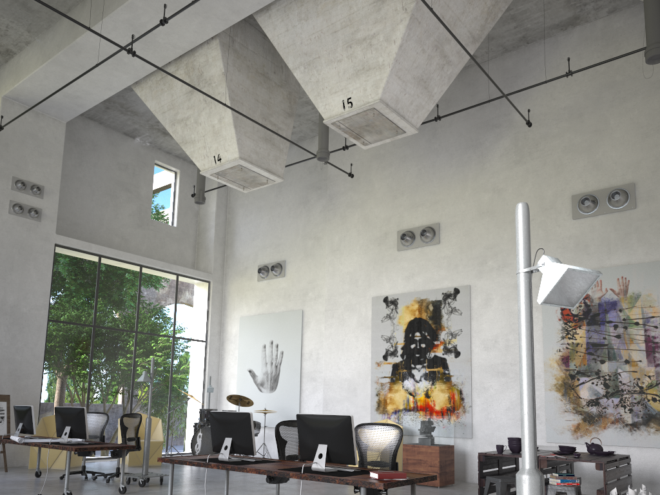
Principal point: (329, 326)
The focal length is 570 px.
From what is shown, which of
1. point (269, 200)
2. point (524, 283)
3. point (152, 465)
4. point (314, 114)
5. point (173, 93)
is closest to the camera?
point (524, 283)

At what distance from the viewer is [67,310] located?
93.0ft

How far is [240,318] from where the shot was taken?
52.6ft

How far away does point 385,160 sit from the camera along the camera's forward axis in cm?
1305

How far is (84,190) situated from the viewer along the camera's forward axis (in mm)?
14291

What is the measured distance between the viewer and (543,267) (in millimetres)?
2082

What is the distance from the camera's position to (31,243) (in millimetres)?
12395

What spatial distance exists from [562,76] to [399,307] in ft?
17.3

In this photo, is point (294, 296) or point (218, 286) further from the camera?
point (218, 286)

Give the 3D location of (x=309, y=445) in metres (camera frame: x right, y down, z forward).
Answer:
(-0.20, 1.20, 5.70)

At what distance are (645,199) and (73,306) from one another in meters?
27.0

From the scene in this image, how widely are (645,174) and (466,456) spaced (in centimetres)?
590

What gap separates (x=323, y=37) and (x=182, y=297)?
37.0m

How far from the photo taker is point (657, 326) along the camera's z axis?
918cm

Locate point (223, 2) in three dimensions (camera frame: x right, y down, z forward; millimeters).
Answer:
(-1718, -5251, 9176)

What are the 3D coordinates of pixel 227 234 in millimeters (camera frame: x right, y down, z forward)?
(-3069, -2726, 16900)

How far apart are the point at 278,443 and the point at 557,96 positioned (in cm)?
852

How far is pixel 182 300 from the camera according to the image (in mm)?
43920

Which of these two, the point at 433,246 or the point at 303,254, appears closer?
the point at 433,246

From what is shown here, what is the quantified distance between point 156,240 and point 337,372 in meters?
6.72

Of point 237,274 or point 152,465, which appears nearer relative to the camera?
point 152,465

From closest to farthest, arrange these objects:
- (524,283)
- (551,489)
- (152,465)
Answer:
(524,283) → (551,489) → (152,465)

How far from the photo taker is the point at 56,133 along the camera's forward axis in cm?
1301
